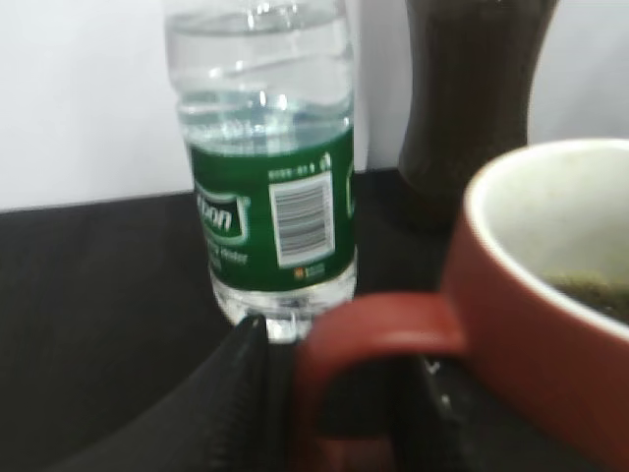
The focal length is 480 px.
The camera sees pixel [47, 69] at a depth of 25.4 cm.
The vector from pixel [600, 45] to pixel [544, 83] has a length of 3.7 cm.
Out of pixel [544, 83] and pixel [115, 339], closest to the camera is pixel [115, 339].
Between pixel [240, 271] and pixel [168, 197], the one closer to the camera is pixel [240, 271].
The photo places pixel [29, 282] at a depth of 22.1 cm.
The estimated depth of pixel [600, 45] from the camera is 29.2 cm.
